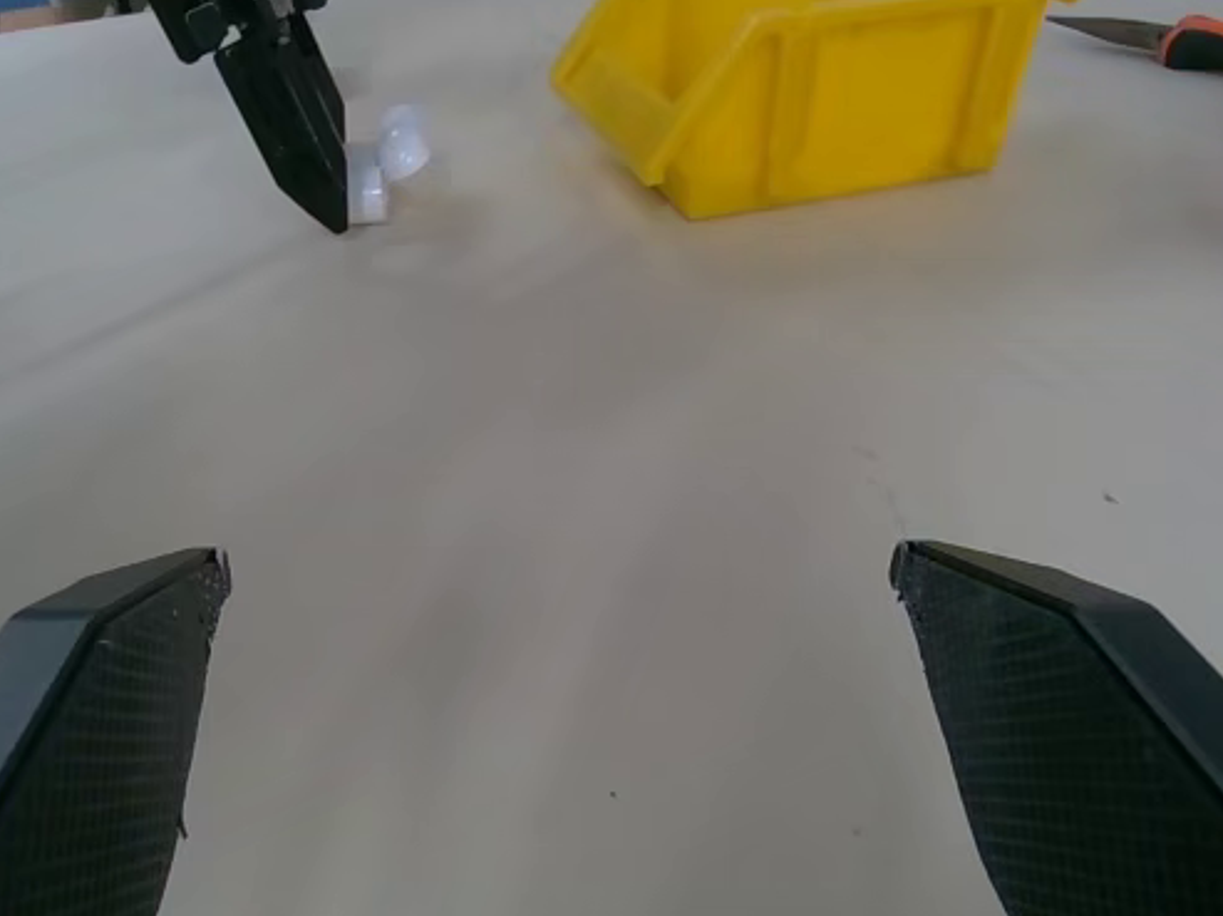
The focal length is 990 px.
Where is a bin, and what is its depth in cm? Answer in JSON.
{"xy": [797, 65], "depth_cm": 35.8}
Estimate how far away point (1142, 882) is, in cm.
6.6
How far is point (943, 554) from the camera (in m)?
0.10
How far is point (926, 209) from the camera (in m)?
0.40
